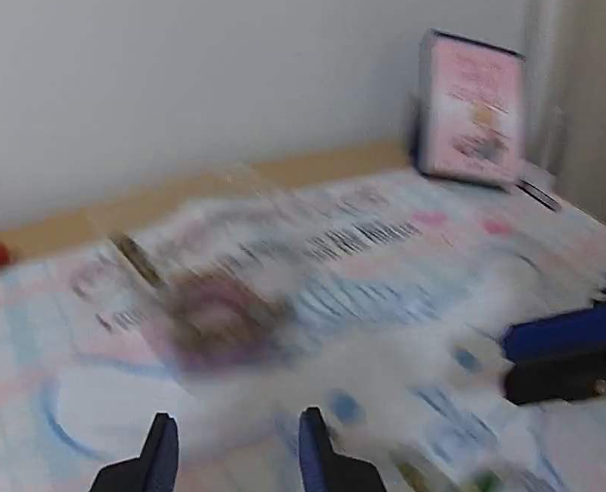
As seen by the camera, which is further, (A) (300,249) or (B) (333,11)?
(B) (333,11)

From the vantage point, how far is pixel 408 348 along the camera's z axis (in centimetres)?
26.2

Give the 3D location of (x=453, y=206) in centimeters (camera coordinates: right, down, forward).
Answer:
(14.3, -4.0, 42.3)

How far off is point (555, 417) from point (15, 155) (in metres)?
0.441

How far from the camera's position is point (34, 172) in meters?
0.352

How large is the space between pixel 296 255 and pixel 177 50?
223 millimetres

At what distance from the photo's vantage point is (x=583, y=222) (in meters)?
0.462

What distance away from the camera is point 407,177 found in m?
0.476

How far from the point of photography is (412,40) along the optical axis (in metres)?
0.547

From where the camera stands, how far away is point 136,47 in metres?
0.362

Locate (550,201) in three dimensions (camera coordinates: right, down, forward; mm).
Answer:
(284, -59, 476)

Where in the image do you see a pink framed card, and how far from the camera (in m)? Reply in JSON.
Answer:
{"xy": [472, 119], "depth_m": 0.450}

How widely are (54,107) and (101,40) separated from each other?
7.0 cm

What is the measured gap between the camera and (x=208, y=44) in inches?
15.78

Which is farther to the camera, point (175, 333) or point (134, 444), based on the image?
point (175, 333)

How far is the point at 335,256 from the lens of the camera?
0.338m

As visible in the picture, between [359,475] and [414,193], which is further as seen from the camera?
[414,193]

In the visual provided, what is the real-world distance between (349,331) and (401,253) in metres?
0.113
